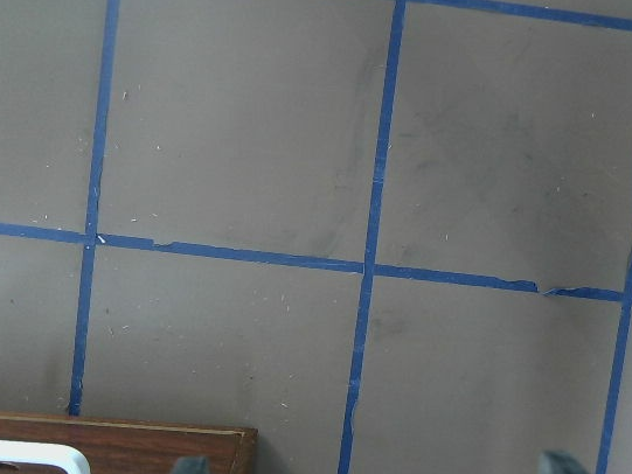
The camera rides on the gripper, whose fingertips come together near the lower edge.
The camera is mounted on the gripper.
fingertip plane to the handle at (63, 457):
7.3 in
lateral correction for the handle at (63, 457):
Left
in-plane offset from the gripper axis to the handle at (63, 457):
7.4 in to the left and 3.3 in down
